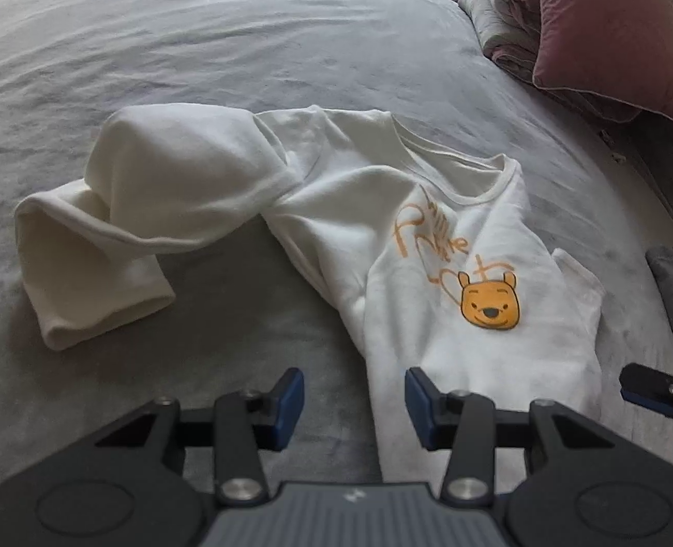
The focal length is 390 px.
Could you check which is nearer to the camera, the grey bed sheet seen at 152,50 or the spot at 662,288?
the grey bed sheet seen at 152,50
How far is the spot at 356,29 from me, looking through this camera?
55.9 centimeters
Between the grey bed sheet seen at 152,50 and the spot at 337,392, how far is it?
39.9 centimeters
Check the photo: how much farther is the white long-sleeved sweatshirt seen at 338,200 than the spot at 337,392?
7.5 centimeters
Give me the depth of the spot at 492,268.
28.8 centimeters
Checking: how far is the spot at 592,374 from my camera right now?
22.5 centimeters
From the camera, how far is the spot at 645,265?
47.4 centimeters
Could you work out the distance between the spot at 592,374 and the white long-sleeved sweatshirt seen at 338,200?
23.0 centimeters
